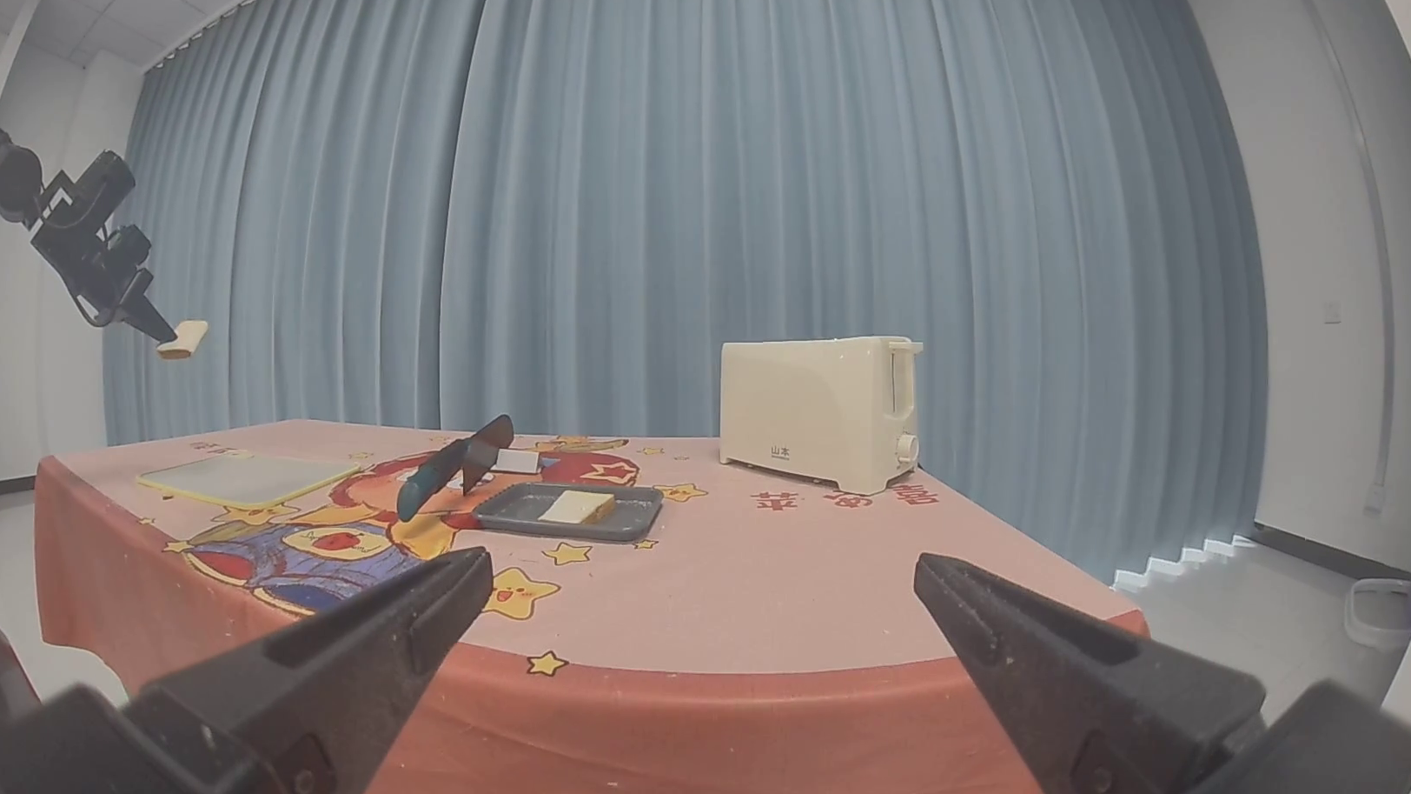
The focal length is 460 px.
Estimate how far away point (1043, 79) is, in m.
1.219
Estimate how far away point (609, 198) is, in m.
1.291
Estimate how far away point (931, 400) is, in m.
1.236
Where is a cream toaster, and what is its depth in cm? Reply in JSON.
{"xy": [803, 408], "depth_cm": 48.6}
